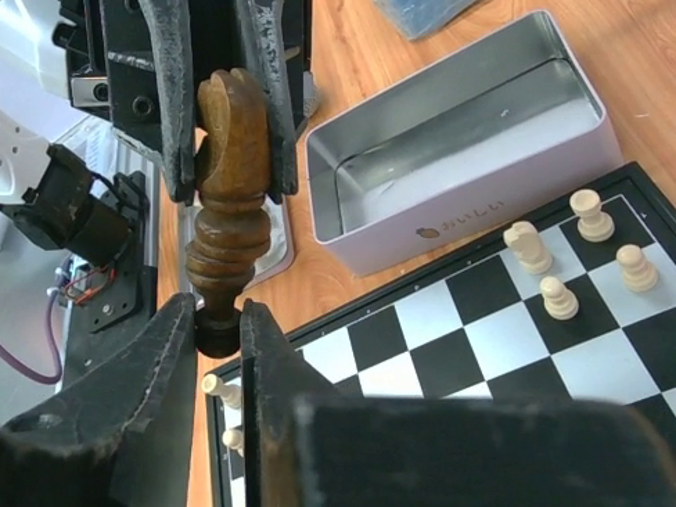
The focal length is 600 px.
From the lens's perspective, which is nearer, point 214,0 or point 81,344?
point 214,0

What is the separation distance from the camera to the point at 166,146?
11.6 cm

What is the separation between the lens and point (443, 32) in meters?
0.53

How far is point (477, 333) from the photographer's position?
0.36 metres

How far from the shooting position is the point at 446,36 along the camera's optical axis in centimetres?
52.1

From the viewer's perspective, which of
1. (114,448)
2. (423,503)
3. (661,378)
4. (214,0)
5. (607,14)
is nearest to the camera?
(423,503)

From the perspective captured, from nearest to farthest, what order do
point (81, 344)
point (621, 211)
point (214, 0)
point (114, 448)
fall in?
point (114, 448), point (214, 0), point (621, 211), point (81, 344)

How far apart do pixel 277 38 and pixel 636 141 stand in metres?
0.32

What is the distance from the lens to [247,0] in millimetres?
134

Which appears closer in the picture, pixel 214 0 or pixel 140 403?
pixel 140 403

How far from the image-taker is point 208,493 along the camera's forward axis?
16.46 inches

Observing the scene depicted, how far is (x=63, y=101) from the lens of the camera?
808mm

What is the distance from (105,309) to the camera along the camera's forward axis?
57.3cm

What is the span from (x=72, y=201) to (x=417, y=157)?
12.51 inches

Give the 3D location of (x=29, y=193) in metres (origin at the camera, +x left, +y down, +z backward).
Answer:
(0.276, -0.054, -0.497)

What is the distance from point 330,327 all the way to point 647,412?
0.611 feet

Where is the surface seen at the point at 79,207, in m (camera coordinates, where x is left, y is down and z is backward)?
(0.250, -0.045, -0.545)

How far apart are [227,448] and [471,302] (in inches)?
7.44

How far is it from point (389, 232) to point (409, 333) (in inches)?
2.69

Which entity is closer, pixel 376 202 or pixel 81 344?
pixel 376 202

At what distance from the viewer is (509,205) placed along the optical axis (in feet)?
1.28

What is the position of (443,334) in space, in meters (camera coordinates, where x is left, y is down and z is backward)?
(-0.061, 0.048, -0.366)
